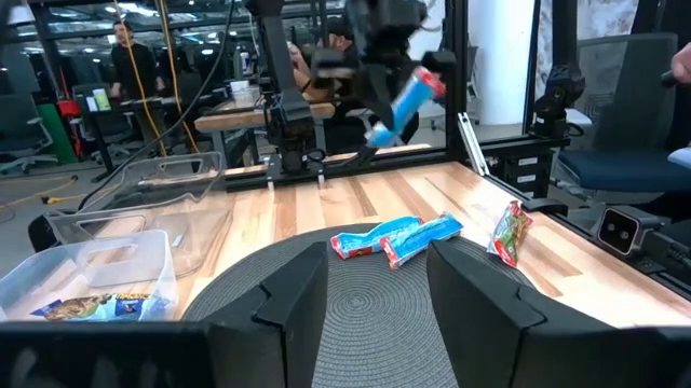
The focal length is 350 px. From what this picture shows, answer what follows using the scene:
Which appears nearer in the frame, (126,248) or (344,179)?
(126,248)

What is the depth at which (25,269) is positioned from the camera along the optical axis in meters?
0.364

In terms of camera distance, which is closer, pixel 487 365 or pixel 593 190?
pixel 487 365

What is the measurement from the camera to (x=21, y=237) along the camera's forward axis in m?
2.341

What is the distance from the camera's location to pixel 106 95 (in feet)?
10.616

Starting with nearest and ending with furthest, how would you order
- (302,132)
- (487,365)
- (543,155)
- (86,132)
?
(487,365) < (302,132) < (543,155) < (86,132)

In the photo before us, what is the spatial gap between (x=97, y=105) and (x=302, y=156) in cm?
345.0

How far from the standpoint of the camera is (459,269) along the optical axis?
83 mm

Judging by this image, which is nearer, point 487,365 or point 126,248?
point 487,365

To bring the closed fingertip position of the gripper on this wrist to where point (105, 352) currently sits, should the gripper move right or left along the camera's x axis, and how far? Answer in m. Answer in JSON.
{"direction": "left", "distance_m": 0.035}

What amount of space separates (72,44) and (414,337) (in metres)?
4.299

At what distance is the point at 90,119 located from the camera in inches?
128.53

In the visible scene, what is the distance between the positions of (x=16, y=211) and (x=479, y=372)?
3899mm

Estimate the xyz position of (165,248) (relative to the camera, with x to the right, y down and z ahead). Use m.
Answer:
(-0.192, 0.053, 0.366)

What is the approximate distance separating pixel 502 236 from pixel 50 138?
178.66 inches

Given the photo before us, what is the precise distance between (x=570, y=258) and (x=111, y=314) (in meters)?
0.506

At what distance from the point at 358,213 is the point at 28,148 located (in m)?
4.421

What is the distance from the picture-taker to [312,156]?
780 millimetres

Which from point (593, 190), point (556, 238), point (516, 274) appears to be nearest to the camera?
point (516, 274)

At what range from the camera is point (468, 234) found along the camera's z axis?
18.88 inches

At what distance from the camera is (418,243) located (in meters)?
0.432

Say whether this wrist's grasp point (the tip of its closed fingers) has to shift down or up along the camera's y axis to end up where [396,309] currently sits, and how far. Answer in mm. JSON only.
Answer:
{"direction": "down", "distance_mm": 93}

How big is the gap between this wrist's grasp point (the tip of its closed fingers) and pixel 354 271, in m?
0.318

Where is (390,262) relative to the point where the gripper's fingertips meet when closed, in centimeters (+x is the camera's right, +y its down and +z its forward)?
(3.9, 5.7, 30.4)

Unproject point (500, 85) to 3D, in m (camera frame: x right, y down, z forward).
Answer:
(1.584, -1.172, 3.624)

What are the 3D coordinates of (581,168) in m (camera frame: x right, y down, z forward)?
(0.979, -0.123, 1.456)

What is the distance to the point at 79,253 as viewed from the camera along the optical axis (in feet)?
1.285
